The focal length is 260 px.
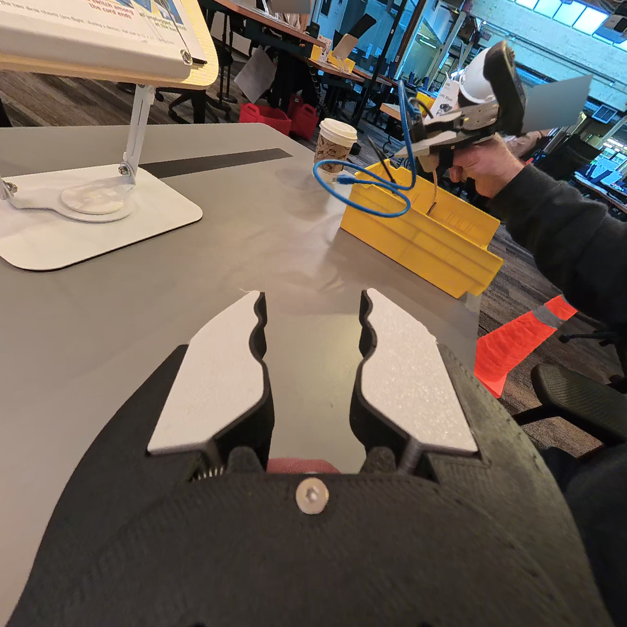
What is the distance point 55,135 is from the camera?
0.413m

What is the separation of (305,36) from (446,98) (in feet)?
4.744

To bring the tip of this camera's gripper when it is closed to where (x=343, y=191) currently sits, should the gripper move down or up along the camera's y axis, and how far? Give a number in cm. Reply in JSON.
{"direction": "up", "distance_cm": 29.6}

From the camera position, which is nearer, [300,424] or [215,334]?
[215,334]

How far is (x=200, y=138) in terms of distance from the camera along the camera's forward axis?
1.917 feet

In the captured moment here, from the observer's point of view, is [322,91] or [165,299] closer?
[165,299]

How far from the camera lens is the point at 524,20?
4691mm

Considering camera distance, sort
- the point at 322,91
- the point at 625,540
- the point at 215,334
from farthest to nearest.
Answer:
the point at 322,91 → the point at 625,540 → the point at 215,334

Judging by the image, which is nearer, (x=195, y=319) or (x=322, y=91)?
(x=195, y=319)

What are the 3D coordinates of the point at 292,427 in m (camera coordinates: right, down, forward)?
(-0.019, 0.104, 0.241)

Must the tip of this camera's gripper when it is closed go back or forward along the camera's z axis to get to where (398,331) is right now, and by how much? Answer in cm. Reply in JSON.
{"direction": "back", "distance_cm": 4.7}

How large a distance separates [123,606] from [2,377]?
258mm

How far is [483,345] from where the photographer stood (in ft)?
4.558

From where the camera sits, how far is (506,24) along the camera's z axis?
483.5cm

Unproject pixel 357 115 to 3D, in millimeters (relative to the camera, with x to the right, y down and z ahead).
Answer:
(576, -2596, 3448)

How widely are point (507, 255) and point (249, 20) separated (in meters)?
3.126

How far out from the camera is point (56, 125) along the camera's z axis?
5.488 ft

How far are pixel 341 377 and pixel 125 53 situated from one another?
366mm

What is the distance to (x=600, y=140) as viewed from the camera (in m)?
4.770

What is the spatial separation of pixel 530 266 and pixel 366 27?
309.8 centimetres

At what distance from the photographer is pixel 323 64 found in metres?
2.653

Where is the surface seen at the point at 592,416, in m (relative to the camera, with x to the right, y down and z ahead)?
(0.302, 0.111, 0.284)

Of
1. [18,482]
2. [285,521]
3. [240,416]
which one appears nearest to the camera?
[285,521]

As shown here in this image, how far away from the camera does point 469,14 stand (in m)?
4.927

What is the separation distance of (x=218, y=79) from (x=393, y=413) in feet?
16.149

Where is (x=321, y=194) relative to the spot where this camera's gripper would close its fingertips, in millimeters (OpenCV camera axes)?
(17, -263, 459)

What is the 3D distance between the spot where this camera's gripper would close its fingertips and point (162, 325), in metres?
0.196
